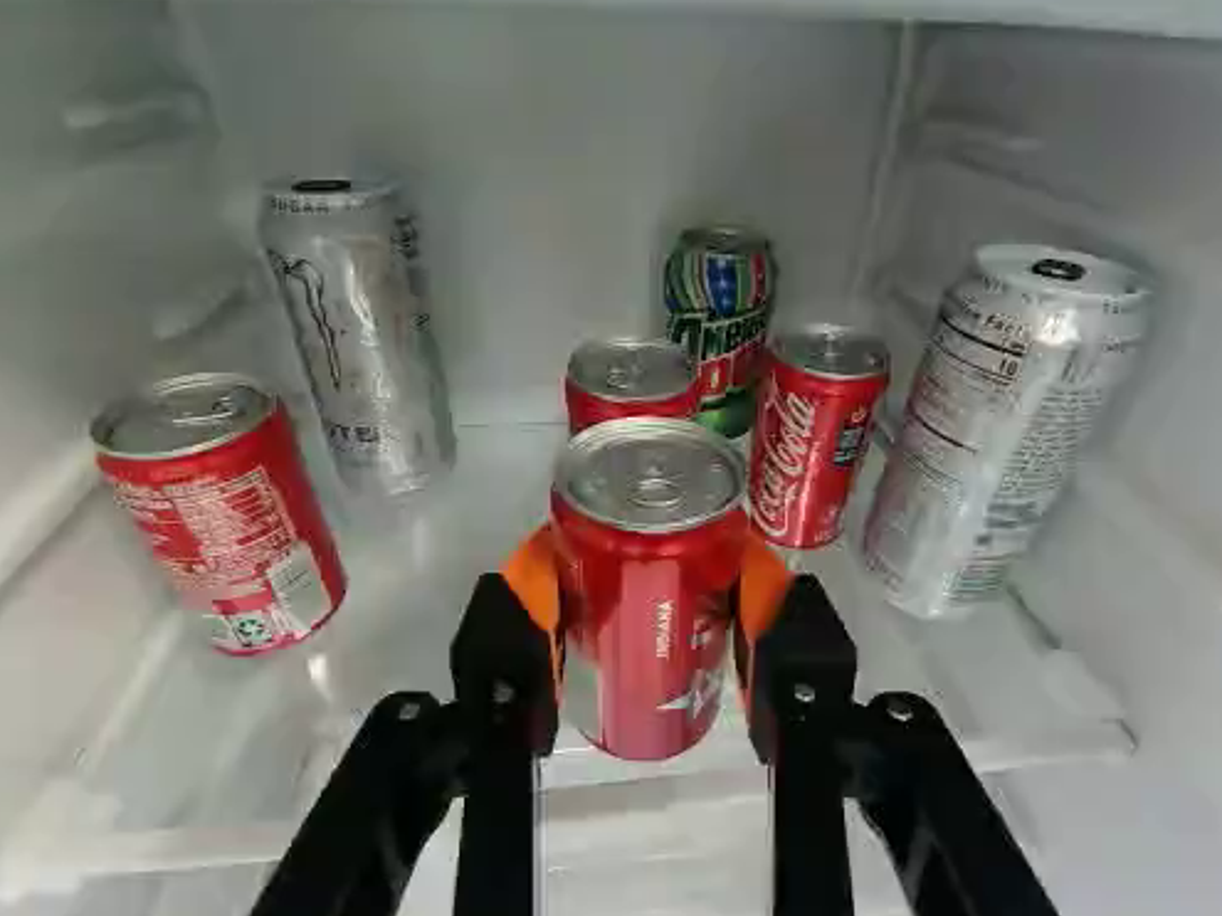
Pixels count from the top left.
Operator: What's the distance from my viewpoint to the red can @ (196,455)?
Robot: Measured from the camera, the red can @ (196,455) is 19.0 cm away.
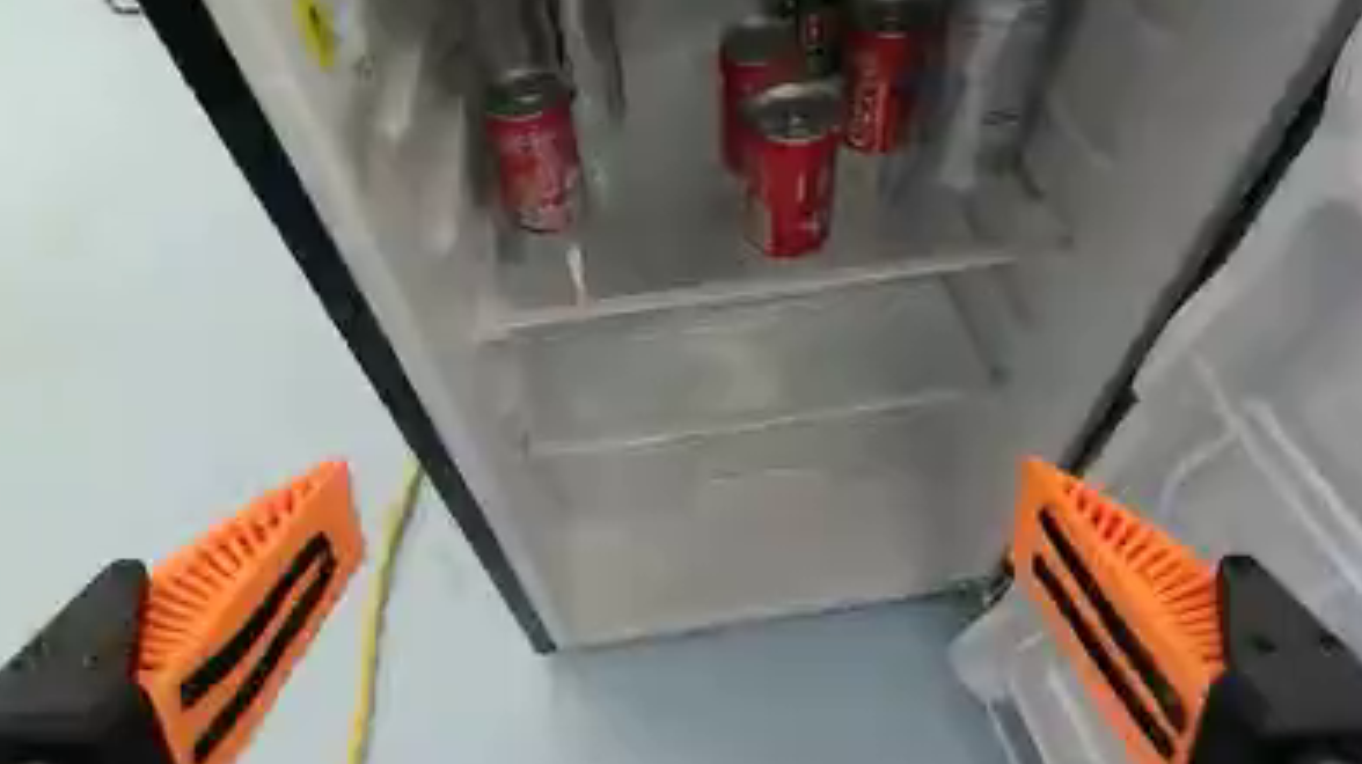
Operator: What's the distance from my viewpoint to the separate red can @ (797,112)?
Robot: Measured from the camera, the separate red can @ (797,112) is 50.2 cm away.
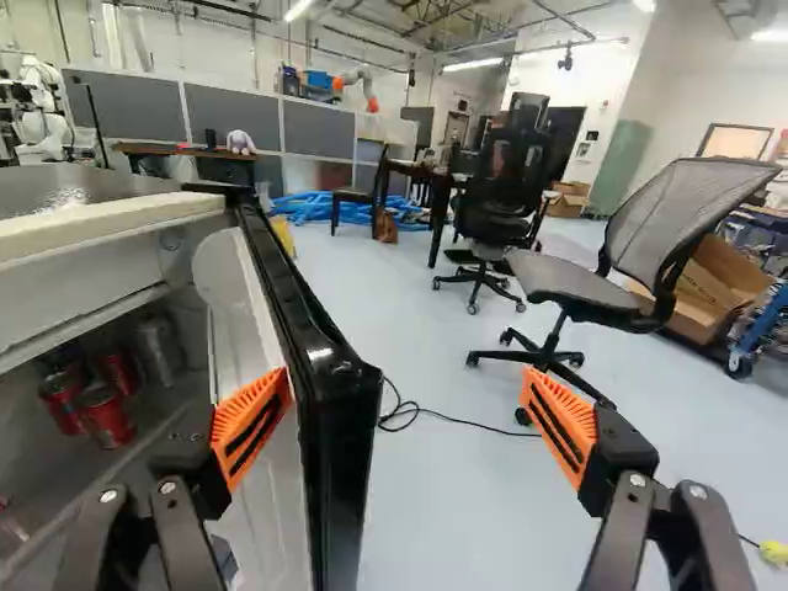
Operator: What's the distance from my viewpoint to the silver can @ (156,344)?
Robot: Measured from the camera, the silver can @ (156,344) is 55.7 cm away.
